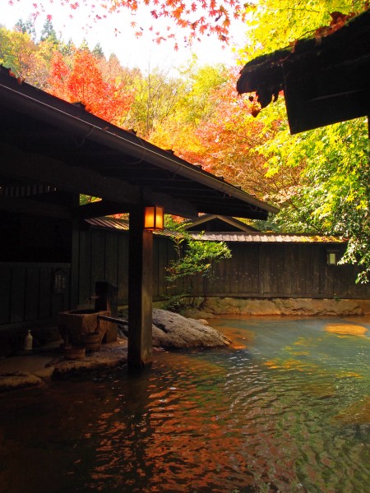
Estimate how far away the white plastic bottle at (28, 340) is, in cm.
712.5
